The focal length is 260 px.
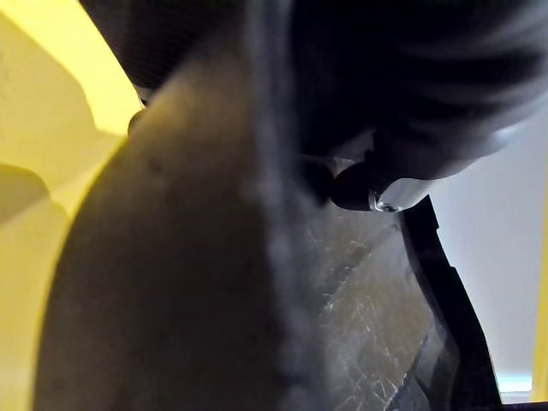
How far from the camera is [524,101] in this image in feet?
0.124

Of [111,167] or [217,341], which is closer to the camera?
[217,341]

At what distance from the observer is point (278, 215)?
69 mm

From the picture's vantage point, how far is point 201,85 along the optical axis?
0.213 feet

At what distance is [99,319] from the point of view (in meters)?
0.061

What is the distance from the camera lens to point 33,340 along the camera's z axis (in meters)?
0.060

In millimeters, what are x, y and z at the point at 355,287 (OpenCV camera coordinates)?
(24, 24, 82)

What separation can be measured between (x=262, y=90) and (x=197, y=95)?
0.017 meters

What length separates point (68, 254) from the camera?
7.0cm

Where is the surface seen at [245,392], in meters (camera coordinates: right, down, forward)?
(-0.007, 0.035, 0.051)

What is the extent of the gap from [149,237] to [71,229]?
2.6cm

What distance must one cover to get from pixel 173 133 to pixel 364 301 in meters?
0.075

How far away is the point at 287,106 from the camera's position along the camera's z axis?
6.5 centimetres

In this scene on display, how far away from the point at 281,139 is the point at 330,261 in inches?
1.61

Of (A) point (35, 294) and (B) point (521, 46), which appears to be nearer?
(B) point (521, 46)

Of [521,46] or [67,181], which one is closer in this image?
[521,46]

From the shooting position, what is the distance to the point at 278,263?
61 mm

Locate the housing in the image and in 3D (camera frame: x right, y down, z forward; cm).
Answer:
(172,282), at (-2.5, 1.6, 5.9)
